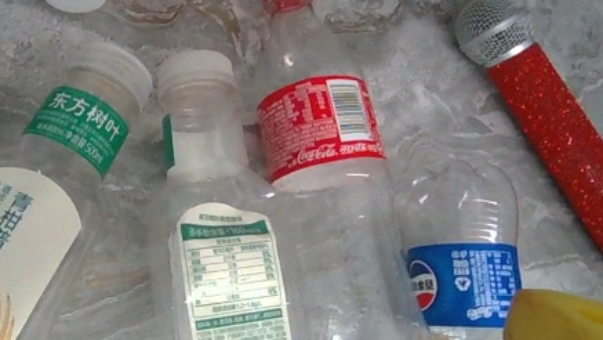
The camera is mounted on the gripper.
[request] What horizontal direction, left or right, takes the red microphone to the red-capped Coca-Cola bottle in this picture?
[reply] Left
[request] In the image, going from the red-capped Coca-Cola bottle to the red microphone, is the direction up or down?
[reply] Up
[request] Determine whether a 10 cm forward translation of the gripper leaves the fingertips short of the point level with the red-capped Coca-Cola bottle. (yes/no)
[reply] Yes
